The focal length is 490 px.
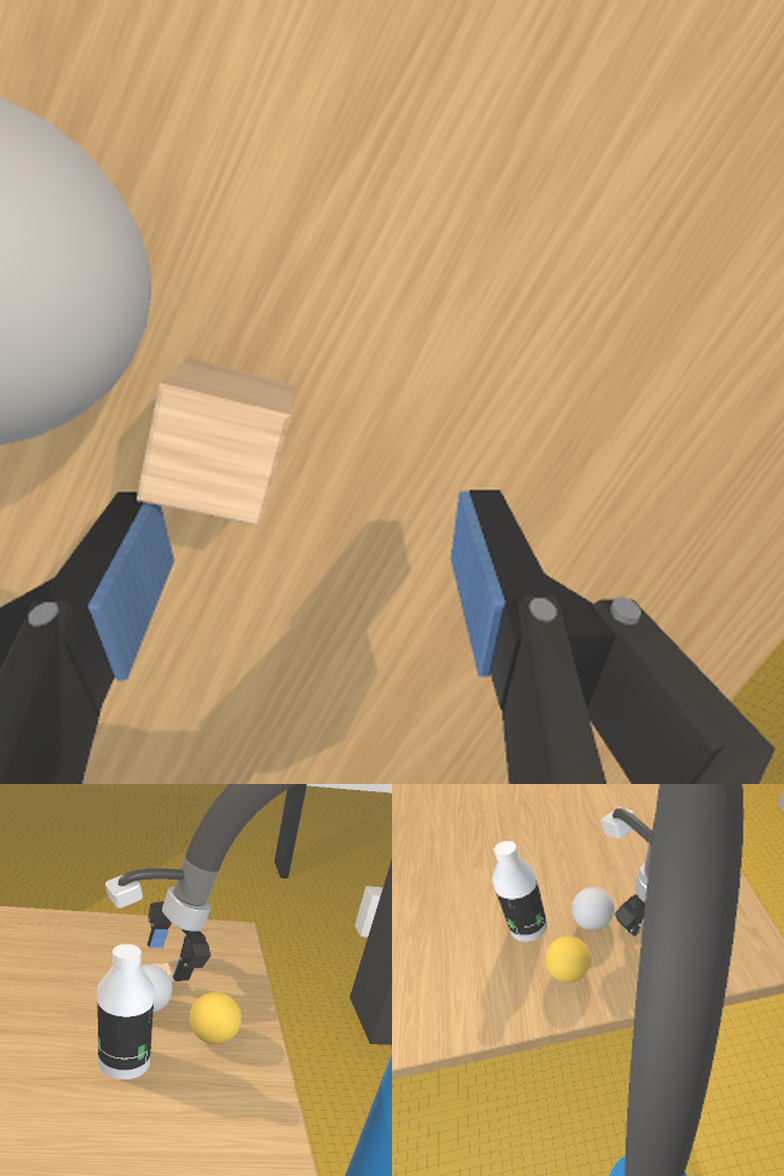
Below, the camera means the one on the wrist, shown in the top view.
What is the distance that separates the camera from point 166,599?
5.90 inches

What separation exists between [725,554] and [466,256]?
13.8 centimetres

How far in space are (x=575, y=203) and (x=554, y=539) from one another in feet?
0.34

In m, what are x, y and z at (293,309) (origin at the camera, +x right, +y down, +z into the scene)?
(-0.027, -0.023, 0.132)

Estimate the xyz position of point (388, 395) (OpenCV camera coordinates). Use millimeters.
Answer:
(-1, 1, 143)

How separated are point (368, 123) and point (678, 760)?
14.1cm

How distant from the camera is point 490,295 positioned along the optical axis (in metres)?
0.14

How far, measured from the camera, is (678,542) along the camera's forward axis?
17.4 cm

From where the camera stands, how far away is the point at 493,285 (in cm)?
13.9

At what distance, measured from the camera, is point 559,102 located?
129 mm

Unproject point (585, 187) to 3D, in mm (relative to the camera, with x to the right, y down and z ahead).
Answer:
(51, -55, 136)

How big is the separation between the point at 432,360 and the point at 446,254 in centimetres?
2.9

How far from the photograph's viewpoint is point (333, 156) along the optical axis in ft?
0.41

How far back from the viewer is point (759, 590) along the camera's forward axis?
185 mm

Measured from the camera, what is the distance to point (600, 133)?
0.13 metres

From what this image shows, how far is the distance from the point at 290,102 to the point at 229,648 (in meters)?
0.16

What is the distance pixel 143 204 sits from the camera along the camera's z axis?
11.9 cm
